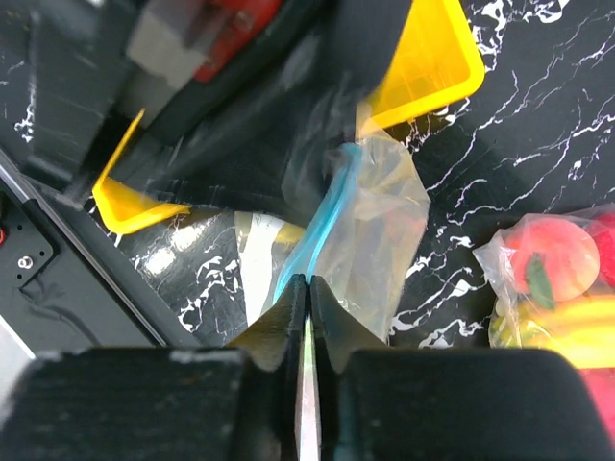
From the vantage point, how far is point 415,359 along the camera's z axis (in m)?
0.034

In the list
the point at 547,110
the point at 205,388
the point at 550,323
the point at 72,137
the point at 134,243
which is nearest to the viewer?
the point at 205,388

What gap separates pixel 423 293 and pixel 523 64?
0.249 m

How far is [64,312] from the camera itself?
43.2 centimetres

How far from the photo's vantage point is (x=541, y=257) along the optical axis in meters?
0.311

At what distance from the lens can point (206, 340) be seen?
419 mm

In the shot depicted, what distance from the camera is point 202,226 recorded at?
413 mm

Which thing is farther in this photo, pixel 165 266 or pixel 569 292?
pixel 165 266

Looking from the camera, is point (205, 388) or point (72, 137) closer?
point (205, 388)

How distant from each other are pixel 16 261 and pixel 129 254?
133mm

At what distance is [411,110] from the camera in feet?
1.060

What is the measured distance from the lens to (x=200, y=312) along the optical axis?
1.372ft

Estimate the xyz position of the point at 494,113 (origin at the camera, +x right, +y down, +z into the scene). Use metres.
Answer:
(0.183, -0.121, 0.374)

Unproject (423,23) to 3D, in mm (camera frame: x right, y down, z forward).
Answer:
(112, -210, 372)

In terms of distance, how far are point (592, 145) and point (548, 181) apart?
0.053m

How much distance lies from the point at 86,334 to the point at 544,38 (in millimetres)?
583

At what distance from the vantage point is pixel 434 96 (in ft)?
1.049
